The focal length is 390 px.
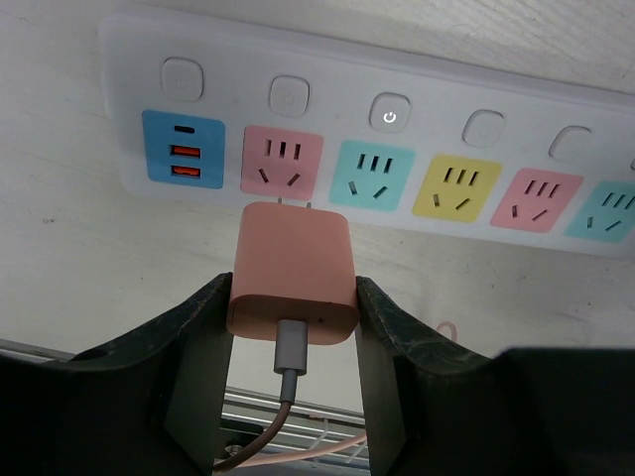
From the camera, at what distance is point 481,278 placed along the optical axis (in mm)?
264

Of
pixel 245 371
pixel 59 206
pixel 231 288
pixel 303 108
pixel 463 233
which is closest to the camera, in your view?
pixel 231 288

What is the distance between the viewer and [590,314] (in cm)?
29.0

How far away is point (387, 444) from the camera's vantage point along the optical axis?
83 millimetres

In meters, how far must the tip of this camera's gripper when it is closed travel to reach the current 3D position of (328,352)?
0.18

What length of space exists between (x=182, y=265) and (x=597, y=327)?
0.32 m

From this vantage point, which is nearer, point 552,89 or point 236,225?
point 552,89

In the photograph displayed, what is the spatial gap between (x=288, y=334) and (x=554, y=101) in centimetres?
14.3

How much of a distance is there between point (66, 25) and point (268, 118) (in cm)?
9.7

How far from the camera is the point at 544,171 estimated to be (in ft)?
0.58

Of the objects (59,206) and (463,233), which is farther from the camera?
(59,206)

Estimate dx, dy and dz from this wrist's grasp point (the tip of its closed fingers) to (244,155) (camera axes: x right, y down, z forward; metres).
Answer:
(-0.023, -0.055, 0.021)

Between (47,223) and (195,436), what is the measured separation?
0.646 ft

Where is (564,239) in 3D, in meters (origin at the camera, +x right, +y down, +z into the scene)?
(0.135, -0.001, 0.205)

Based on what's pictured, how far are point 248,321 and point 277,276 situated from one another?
19 millimetres

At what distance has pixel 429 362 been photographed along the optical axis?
68 mm

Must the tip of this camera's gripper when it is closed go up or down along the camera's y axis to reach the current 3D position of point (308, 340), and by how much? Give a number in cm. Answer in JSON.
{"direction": "down", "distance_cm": 1.8}

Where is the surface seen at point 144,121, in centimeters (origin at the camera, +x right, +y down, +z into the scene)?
(-6.8, -4.9, 15.9)

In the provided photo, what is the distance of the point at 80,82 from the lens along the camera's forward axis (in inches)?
7.07

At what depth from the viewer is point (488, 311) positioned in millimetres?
286

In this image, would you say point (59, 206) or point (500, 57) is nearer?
point (500, 57)

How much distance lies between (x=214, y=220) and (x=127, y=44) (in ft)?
0.35

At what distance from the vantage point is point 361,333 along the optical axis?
0.12 metres

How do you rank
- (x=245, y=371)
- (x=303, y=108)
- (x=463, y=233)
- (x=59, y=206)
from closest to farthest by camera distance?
(x=303, y=108)
(x=463, y=233)
(x=59, y=206)
(x=245, y=371)

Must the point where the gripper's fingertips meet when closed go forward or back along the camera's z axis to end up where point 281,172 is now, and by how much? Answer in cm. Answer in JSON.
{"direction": "forward", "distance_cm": 2.7}

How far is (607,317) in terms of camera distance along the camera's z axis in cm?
29.2

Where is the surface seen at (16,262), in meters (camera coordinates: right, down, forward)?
(-0.190, 0.013, 0.249)
